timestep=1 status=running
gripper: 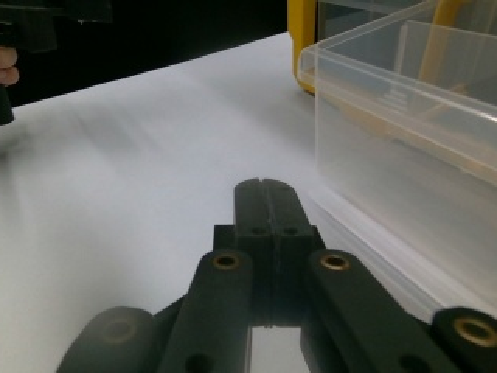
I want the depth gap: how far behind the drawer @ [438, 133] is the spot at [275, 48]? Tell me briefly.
Just about 34.0 centimeters.
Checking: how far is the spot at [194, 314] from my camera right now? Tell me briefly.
Maybe 5.6 centimeters.
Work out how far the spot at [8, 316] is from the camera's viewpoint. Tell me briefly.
Depth: 17.9 centimeters.
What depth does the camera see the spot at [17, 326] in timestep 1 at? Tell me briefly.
Approximately 17.4 centimeters.
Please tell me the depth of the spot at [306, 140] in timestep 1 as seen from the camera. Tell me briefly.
Around 28.7 centimeters.
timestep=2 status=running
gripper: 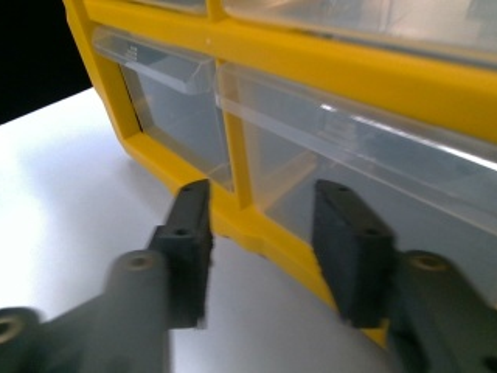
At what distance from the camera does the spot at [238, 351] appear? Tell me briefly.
15.0 centimeters or so.
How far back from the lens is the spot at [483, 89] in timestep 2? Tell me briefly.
It's about 7.0 centimeters away.
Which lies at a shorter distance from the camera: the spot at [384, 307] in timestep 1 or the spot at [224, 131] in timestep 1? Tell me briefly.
The closer one is the spot at [384, 307] in timestep 1.
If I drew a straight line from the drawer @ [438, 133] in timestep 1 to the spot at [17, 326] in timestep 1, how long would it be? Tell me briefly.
About 21.9 centimeters.
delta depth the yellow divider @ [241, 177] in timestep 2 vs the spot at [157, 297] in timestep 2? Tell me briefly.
The yellow divider @ [241, 177] in timestep 2 sits 10.7 centimeters further back.
